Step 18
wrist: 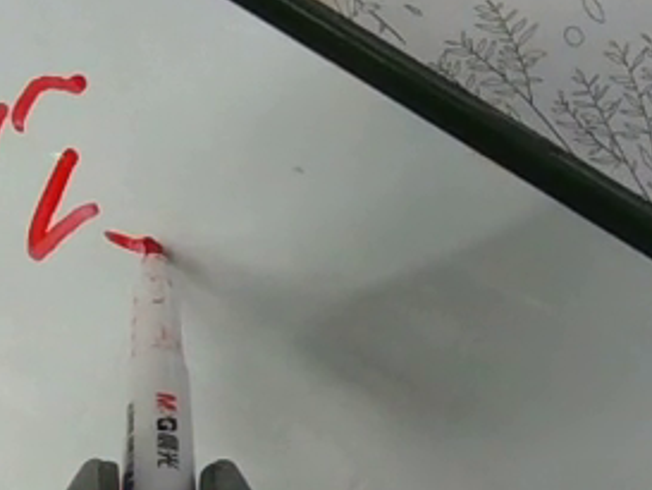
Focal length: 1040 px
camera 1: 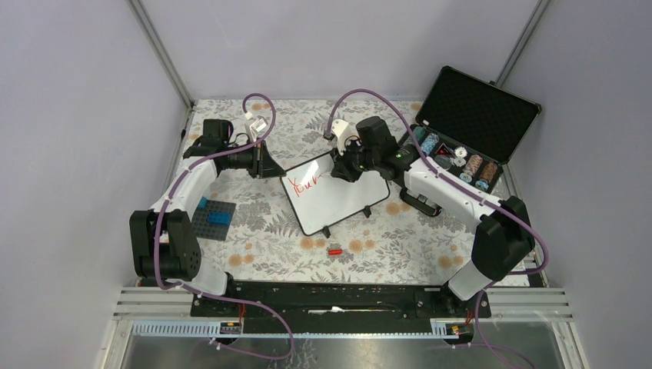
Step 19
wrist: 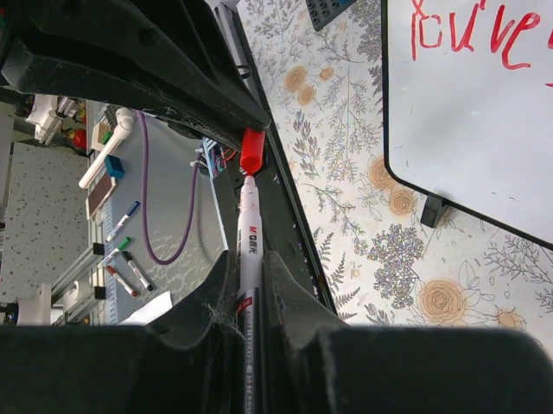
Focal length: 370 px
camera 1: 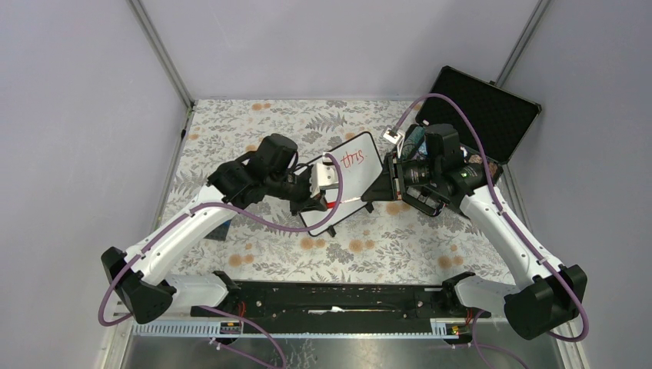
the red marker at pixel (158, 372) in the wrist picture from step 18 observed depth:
15.2 centimetres
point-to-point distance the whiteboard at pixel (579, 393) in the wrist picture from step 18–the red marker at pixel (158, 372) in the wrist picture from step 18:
6.9 centimetres
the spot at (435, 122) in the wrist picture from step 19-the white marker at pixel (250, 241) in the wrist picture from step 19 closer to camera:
the white marker at pixel (250, 241) in the wrist picture from step 19
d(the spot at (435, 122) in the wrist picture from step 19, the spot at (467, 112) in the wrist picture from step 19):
3.0 centimetres
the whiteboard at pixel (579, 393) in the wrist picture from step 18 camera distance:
17.4 centimetres
